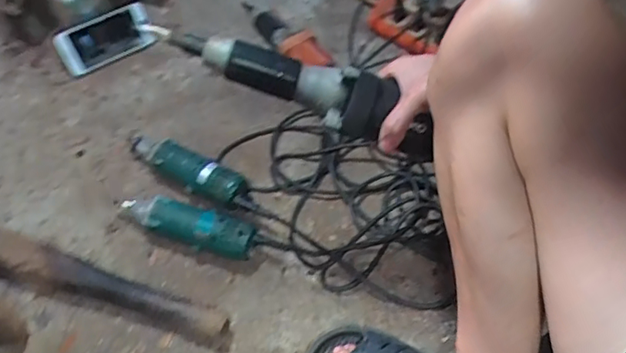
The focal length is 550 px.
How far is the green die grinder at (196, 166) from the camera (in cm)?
79.4
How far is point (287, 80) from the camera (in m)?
0.508
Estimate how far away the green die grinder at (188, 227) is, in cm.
73.8
